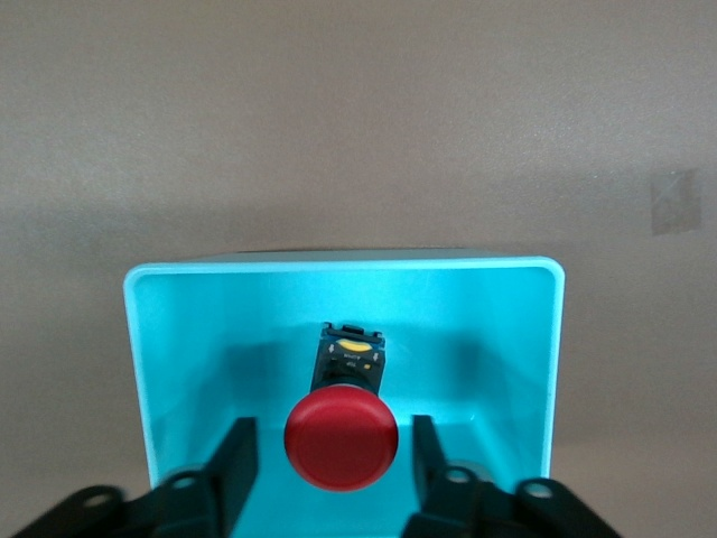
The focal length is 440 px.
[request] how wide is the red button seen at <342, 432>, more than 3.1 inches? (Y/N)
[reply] N
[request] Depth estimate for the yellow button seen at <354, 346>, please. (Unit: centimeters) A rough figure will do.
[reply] ~18 centimeters
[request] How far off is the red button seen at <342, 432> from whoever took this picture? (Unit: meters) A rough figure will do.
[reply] ~0.14 meters
